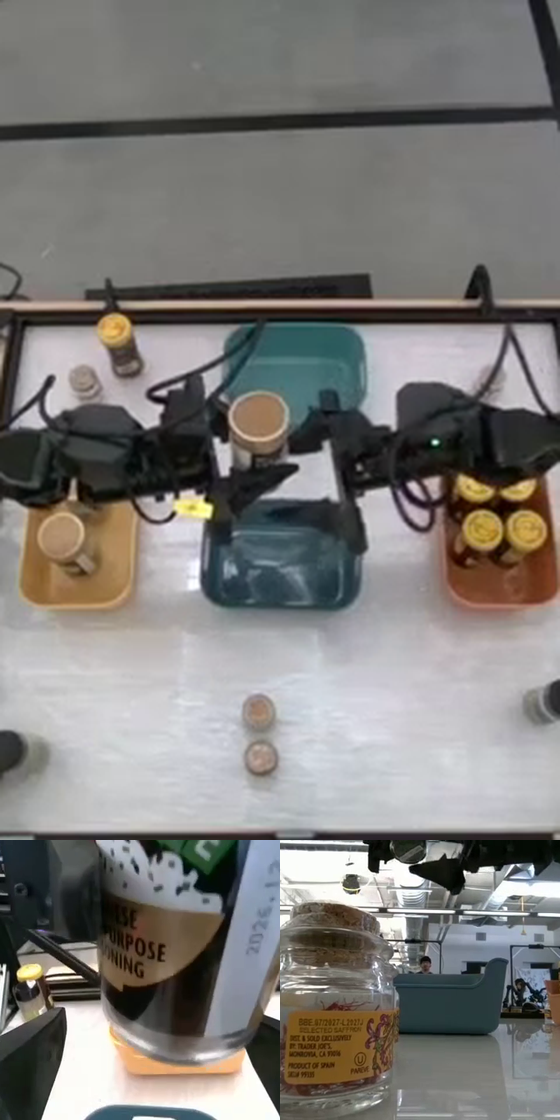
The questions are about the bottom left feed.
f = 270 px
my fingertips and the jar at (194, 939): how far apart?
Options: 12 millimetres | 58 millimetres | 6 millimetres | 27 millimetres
58 millimetres
